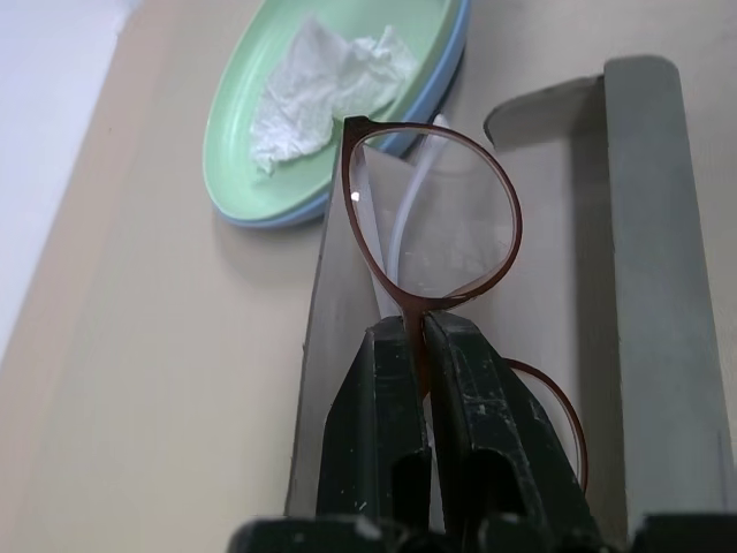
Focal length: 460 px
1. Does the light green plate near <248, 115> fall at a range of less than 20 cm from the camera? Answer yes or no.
no
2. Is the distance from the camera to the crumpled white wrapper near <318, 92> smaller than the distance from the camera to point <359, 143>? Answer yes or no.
no
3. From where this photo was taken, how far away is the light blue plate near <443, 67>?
approximately 0.178 m
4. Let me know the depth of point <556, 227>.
approximately 0.143 m
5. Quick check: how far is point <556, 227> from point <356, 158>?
approximately 0.067 m
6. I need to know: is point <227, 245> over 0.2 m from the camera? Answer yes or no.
yes
